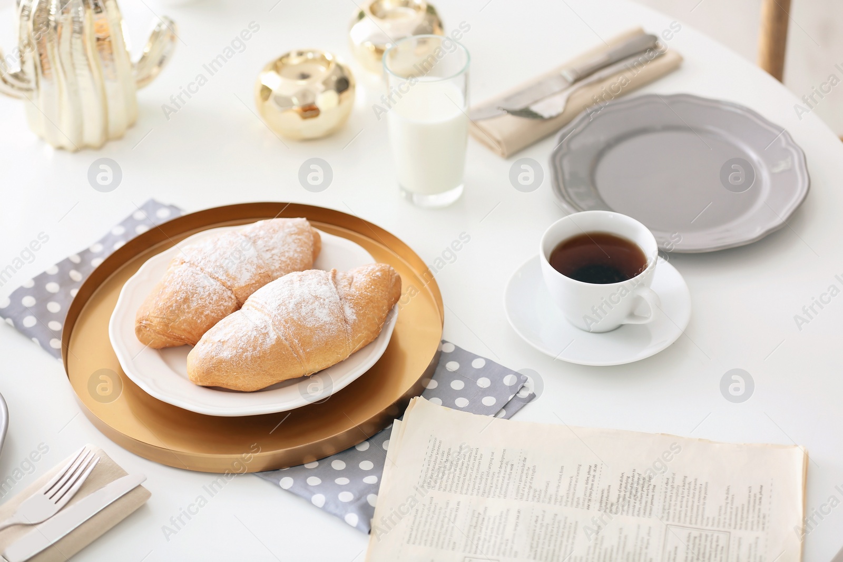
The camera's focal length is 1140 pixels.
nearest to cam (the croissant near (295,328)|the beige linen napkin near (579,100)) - The croissant.
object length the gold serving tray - 28.4 cm.
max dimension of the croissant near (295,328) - 17.1 cm.
